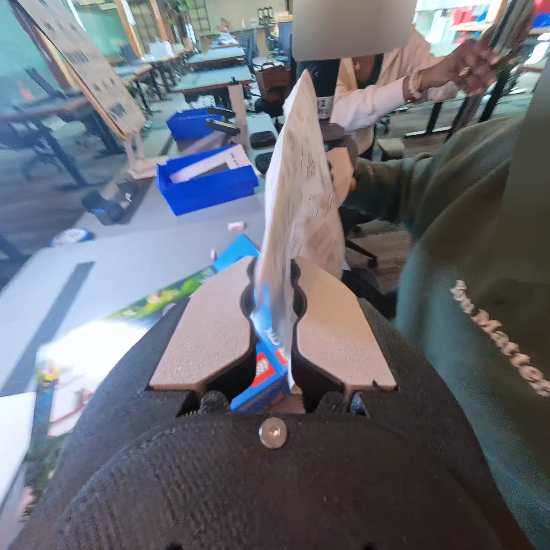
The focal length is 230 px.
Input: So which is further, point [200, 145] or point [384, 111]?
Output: Between point [200, 145] and point [384, 111], the more distant from the lens is point [200, 145].
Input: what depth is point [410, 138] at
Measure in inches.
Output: Along the camera's viewing axis, point [410, 138] is 110.2 in out.
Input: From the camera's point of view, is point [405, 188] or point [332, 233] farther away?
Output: As for point [332, 233] and point [405, 188], the farther away is point [405, 188].
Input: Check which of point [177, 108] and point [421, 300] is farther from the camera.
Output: Between point [177, 108] and point [421, 300], the one lying at greater depth is point [177, 108].
